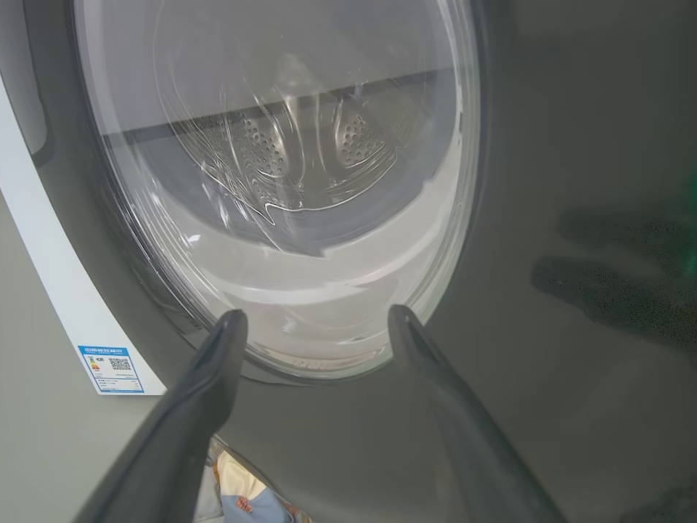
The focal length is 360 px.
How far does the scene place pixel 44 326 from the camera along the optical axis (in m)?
0.605

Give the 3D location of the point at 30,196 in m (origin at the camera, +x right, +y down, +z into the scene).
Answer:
(-0.304, -0.062, 0.322)

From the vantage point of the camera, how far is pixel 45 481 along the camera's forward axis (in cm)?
42.2

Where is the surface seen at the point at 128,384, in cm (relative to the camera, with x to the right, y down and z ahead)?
(-31.3, 17.6, 49.8)

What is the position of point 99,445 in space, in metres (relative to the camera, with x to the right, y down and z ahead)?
(-0.337, 0.250, 0.468)

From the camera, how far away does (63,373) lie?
541 millimetres

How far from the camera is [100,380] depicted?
0.487 metres

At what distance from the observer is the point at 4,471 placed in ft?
1.385

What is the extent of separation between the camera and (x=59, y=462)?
1.453ft

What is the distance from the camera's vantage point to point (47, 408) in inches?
19.45

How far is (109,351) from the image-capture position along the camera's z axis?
1.493 feet

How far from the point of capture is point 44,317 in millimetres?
619
